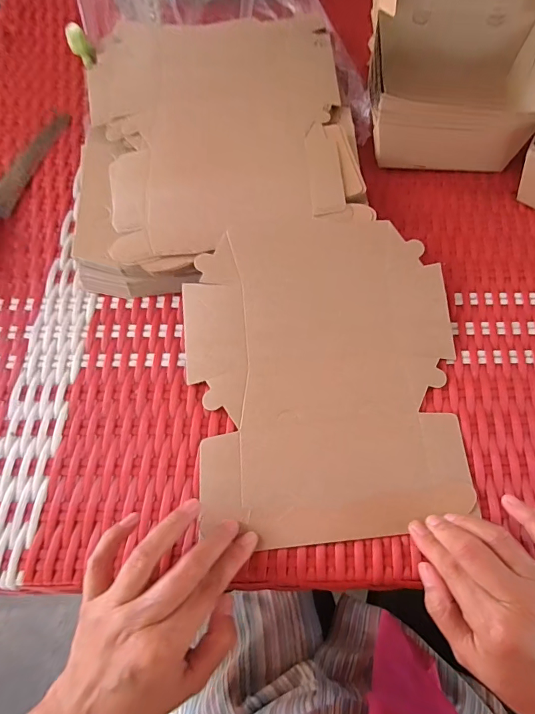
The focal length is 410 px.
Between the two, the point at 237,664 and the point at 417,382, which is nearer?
the point at 417,382

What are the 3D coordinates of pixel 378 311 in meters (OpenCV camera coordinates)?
(0.094, -0.035, 0.335)

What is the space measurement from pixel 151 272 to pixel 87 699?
301 mm

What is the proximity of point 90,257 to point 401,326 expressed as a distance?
26.9 cm

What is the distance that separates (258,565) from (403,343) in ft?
0.660

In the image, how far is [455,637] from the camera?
0.213 meters

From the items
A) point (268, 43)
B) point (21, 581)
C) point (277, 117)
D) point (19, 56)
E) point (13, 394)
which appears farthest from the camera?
point (19, 56)

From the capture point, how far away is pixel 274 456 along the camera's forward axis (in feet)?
0.990

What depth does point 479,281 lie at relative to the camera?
35.3cm

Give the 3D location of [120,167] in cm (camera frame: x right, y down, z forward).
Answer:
(-12.5, -16.4, 42.6)

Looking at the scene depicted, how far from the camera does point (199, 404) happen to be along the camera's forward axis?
0.335 metres

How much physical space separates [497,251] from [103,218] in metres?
0.349

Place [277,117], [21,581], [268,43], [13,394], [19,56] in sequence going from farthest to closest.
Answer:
[19,56] > [268,43] > [277,117] > [13,394] > [21,581]

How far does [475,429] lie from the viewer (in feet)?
0.959

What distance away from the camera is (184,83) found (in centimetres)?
46.5

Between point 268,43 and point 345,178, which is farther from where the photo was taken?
point 268,43

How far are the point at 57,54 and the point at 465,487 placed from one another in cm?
65.3

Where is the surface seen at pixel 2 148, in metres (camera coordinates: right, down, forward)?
(-0.259, -0.202, 0.502)

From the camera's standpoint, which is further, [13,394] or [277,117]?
[277,117]

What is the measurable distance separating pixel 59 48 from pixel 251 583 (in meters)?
0.638

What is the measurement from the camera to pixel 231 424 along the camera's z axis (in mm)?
322

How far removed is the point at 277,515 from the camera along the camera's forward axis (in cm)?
28.0

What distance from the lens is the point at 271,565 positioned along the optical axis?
0.869 feet
